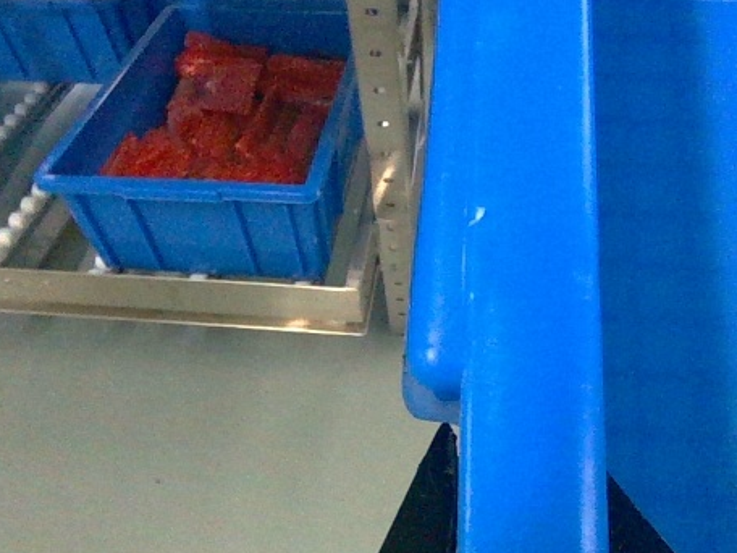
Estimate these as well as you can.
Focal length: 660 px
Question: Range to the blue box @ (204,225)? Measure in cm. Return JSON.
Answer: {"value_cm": 88.5}

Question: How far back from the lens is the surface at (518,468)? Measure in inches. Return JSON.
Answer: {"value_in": 2.6}

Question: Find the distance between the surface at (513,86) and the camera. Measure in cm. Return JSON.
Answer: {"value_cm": 7.7}

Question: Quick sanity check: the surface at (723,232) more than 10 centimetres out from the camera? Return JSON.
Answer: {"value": true}

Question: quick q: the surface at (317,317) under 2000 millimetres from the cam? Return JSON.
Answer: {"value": true}

